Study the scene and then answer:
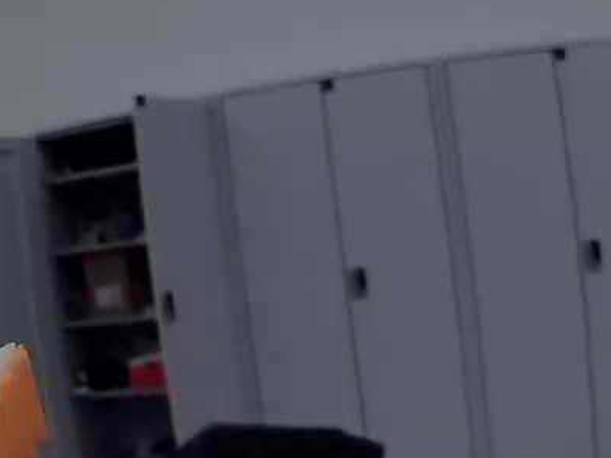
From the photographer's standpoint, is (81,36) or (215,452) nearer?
(215,452)

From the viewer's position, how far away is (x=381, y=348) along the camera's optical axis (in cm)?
351.4

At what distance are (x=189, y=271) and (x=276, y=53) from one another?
40.45 inches

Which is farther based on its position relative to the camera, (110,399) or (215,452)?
(110,399)

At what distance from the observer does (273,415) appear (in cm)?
364.3

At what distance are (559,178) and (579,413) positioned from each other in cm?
97.4

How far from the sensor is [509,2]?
348.4 centimetres

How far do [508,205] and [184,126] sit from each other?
1.36m

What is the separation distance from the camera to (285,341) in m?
3.62

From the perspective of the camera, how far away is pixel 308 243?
3.58 meters

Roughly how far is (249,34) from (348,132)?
26.11 inches

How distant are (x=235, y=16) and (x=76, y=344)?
174.2cm

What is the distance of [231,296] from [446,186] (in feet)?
3.34

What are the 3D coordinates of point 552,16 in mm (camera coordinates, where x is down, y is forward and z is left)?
(-919, 3451, -1055)

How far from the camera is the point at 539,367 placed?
3.34 m

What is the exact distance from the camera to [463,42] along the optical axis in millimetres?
3543

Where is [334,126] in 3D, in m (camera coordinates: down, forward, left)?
(-0.425, 3.521, -0.120)

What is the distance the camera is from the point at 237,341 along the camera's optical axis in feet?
11.91

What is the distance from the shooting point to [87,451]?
3.95 meters

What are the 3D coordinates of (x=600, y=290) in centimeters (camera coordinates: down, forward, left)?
(24.6, 325.7, -118.2)

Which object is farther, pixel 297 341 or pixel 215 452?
pixel 297 341
